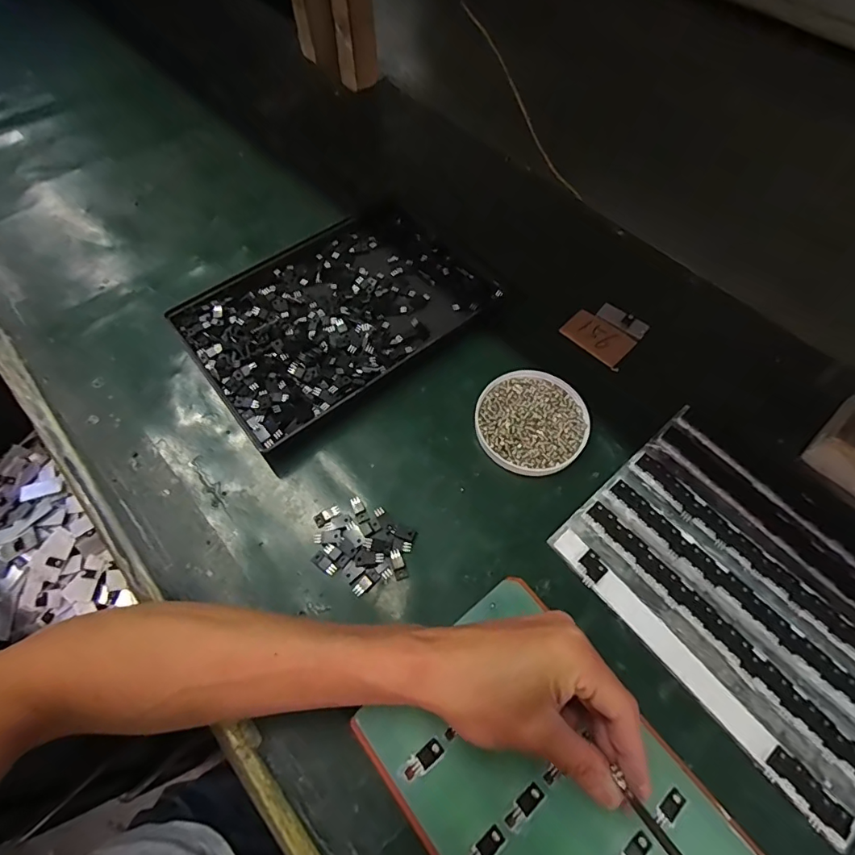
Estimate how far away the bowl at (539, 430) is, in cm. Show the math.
Endpoints: (474, 423), (591, 423)
Physical span ≈ 10.5 cm
Span in the image = 591 - 474 = 117 px
Focal length ≈ 470 px
Distance from the camera = focal length * physical span / span in the image = 470 * 10.5 / 117 = 42.2 cm
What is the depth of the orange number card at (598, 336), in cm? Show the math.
Endpoints: (570, 318), (625, 356)
Physical span ≈ 6.8 cm
Span in the image = sqrt((625 - 570)^2 + (356 - 318)^2) = 67 px
Distance from the camera = focal length * physical span / span in the image = 470 * 6.8 / 67 = 47.7 cm
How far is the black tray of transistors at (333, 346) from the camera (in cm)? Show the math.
Endpoints: (213, 388), (440, 241)
Physical span ≈ 27.3 cm
Span in the image = sqrt((440 - 213)^2 + (388 - 241)^2) = 270 px
Distance from the camera = focal length * physical span / span in the image = 470 * 27.3 / 270 = 47.5 cm
